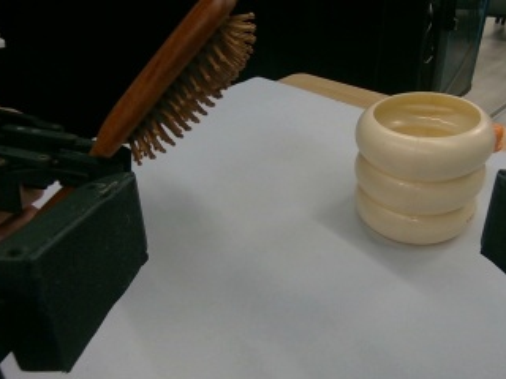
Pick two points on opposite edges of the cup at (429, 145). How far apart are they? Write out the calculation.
Real size: about 12.7 cm
Edges: (429, 92), (429, 243)
Apparent size = 243 - 92 = 151 px
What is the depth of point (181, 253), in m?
0.306
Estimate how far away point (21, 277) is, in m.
0.054
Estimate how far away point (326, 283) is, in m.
0.266
